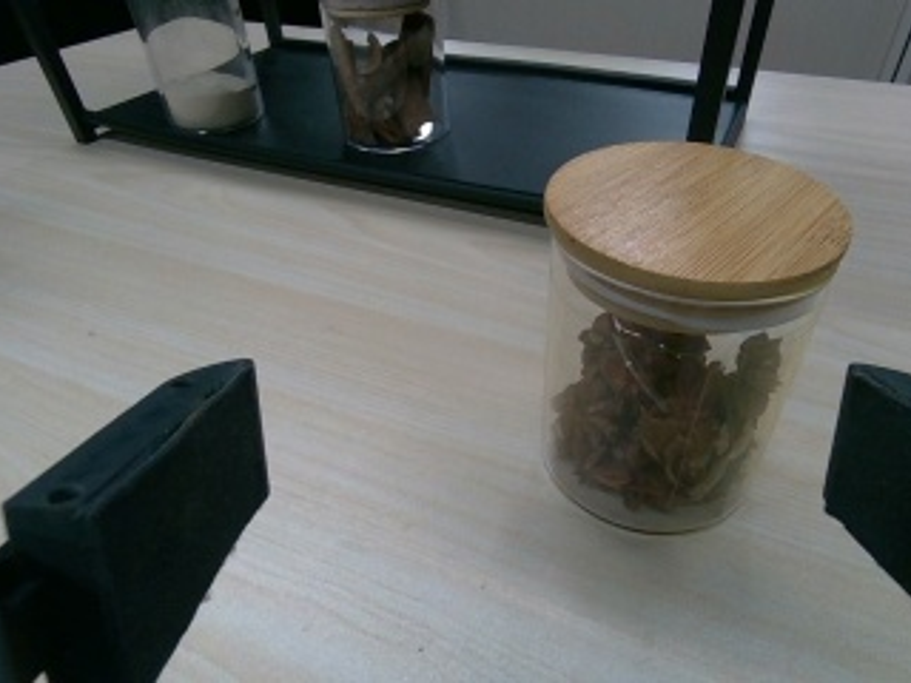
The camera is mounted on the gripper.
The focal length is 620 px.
Dragging the star-anise jar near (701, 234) to the right in the image: toward the centre or away from the centre?
Away from the centre.

Suppose the star-anise jar gets bumped rightward in the photo. Does that move it toward the centre?
No.

